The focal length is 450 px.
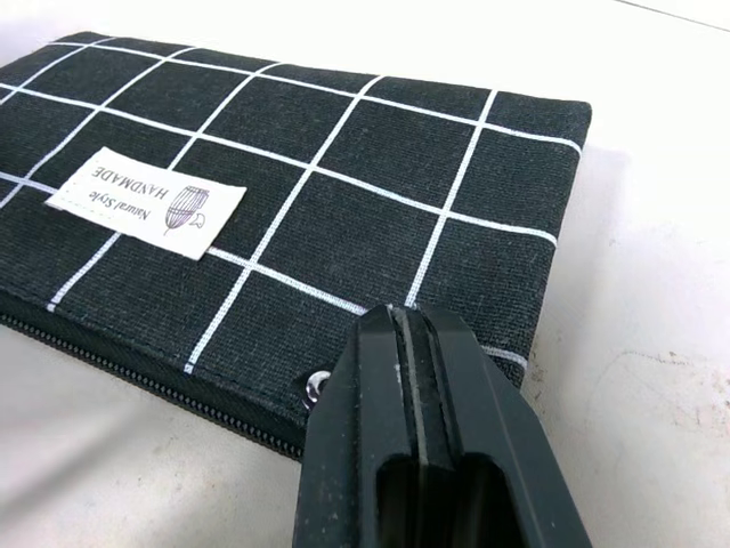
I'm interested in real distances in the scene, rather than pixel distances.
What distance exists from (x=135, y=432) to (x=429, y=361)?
0.079 meters

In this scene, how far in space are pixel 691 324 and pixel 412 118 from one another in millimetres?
96

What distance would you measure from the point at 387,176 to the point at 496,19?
138 mm

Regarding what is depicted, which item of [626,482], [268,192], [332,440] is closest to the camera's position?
[332,440]

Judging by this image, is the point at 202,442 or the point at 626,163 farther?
the point at 626,163

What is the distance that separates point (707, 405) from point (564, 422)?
0.034 m

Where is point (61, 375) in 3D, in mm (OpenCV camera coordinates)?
(-78, 27, 117)

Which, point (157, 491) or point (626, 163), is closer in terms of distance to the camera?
point (157, 491)

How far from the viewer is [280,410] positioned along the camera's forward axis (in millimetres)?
93

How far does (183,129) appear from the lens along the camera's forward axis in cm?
14.5

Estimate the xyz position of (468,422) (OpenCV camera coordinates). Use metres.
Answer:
(0.015, 0.020, 0.060)

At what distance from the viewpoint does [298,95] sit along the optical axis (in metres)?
0.150

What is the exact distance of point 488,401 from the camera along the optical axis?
0.064 m

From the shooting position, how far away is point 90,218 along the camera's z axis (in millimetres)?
125

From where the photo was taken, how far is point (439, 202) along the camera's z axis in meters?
0.120

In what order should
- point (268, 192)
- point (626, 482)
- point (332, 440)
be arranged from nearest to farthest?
point (332, 440)
point (626, 482)
point (268, 192)

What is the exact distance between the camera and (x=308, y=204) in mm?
123

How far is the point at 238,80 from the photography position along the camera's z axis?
158 millimetres

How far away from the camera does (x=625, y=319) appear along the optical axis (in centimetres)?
11.7

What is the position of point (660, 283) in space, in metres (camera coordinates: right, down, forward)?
(0.083, 0.003, 0.123)

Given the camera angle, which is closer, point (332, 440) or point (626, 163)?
point (332, 440)

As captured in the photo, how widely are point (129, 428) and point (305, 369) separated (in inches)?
1.93

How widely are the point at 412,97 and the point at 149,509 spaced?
0.441ft
